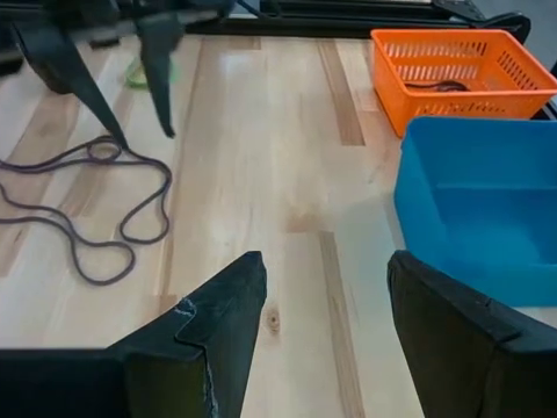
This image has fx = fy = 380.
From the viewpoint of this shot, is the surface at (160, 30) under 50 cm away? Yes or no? Yes.
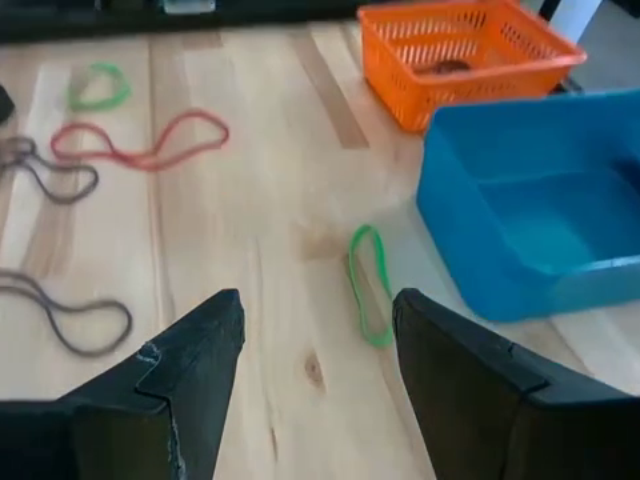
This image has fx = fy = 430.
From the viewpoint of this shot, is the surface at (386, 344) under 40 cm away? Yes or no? Yes.
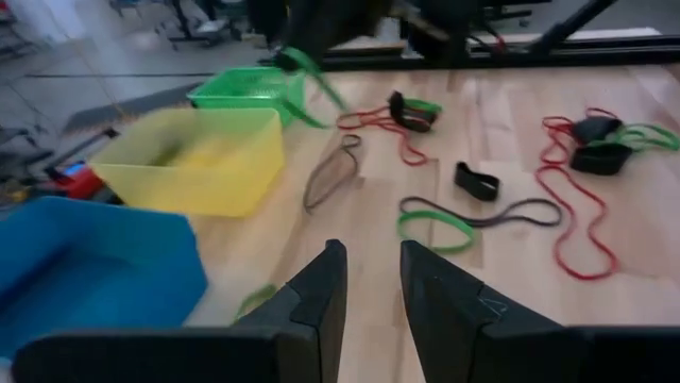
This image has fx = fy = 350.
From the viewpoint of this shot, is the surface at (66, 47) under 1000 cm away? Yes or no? Yes.
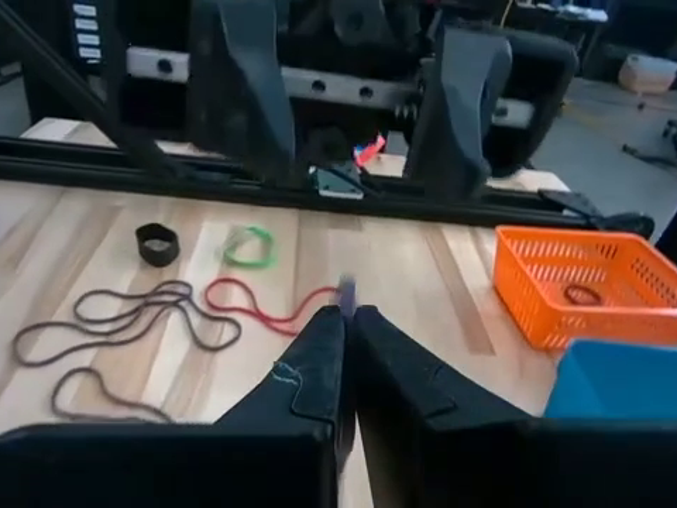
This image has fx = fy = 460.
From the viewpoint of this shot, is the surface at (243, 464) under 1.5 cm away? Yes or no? No.
